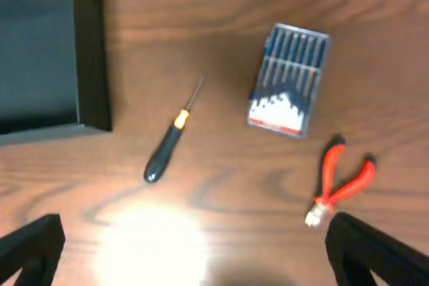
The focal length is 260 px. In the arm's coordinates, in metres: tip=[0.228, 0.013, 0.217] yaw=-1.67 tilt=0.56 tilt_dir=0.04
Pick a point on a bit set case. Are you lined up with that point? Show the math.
Bit set case: at (286, 79)
Spot straight below the gripper: (201, 193)
Gap right in the image ~ 0.108 m
Gap up in the image ~ 0.140 m
Image right, in the arm's axes = (cos(yaw), sin(yaw)) = (cos(-1.67), sin(-1.67)) = (-0.099, -0.995)
Image up, in the arm's axes = (-sin(yaw), cos(yaw)) = (0.995, -0.099)
Move = gap right * image right + gap up * image up = 0.108 * (-0.099, -0.995) + 0.140 * (0.995, -0.099) = (0.129, -0.121) m
Goal = tip + move = (0.228, 0.013) + (0.129, -0.121) = (0.357, -0.108) m
Length of the move = sqrt(0.129**2 + (-0.121)**2) = 0.177 m
Lined up (within 0.02 m)? 0.177 >= 0.02, so no
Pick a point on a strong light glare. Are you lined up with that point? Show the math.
Strong light glare: at (154, 238)
Spot straight below the gripper: (201, 193)
Gap right in the image ~ -0.059 m
Gap up in the image ~ -0.057 m
Image right, in the arm's axes = (cos(yaw), sin(yaw)) = (cos(-1.67), sin(-1.67)) = (-0.099, -0.995)
Image up, in the arm's axes = (-sin(yaw), cos(yaw)) = (0.995, -0.099)
Move = gap right * image right + gap up * image up = -0.059 * (-0.099, -0.995) + (-0.057) * (0.995, -0.099) = (-0.051, 0.064) m
Goal = tip + move = (0.228, 0.013) + (-0.051, 0.064) = (0.177, 0.077) m
Length of the move = sqrt((-0.051)**2 + 0.064**2) = 0.082 m
Lined up (within 0.02 m)? 0.082 >= 0.02, so no
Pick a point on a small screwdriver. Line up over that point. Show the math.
Small screwdriver: at (170, 134)
Spot straight below the gripper: (201, 193)
Gap right in the image ~ -0.037 m
Gap up in the image ~ 0.072 m
Image right, in the arm's axes = (cos(yaw), sin(yaw)) = (cos(-1.67), sin(-1.67)) = (-0.099, -0.995)
Image up, in the arm's axes = (-sin(yaw), cos(yaw)) = (0.995, -0.099)
Move = gap right * image right + gap up * image up = -0.037 * (-0.099, -0.995) + 0.072 * (0.995, -0.099) = (0.075, 0.030) m
Goal = tip + move = (0.228, 0.013) + (0.075, 0.030) = (0.303, 0.043) m
Length of the move = sqrt(0.075**2 + 0.030**2) = 0.081 m
Lined up to begin with (within 0.02 m)? 0.081 >= 0.02, so no
